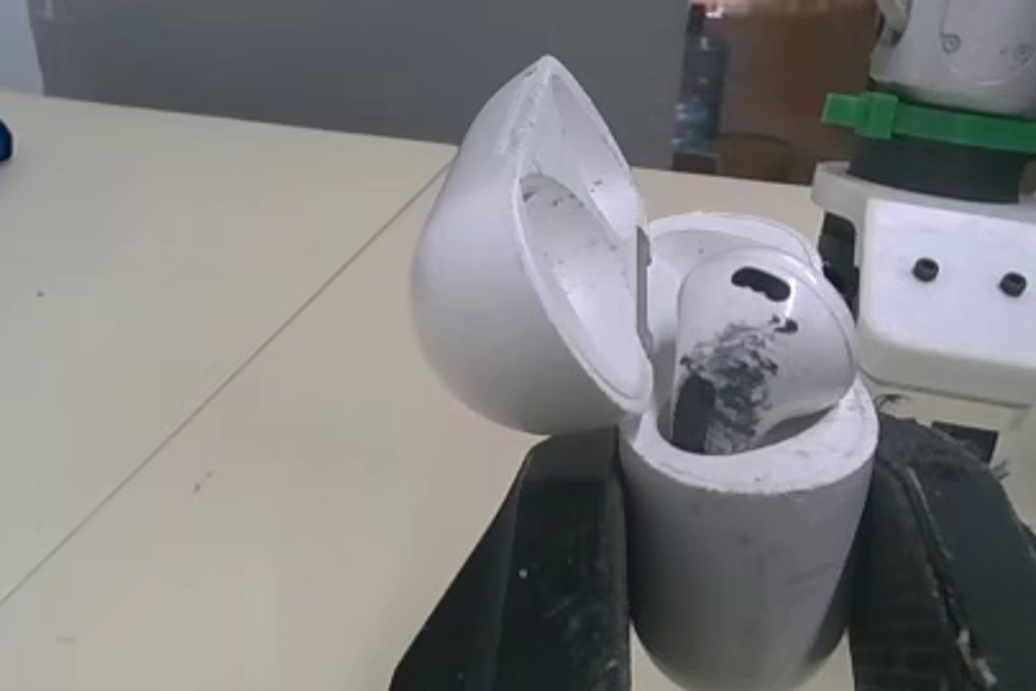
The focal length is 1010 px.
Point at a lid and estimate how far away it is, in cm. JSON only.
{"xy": [533, 254], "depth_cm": 7.2}
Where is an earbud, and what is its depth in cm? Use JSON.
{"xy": [766, 333], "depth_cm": 7.8}
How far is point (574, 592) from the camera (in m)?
0.066
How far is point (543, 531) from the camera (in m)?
0.070
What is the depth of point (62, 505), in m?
0.298
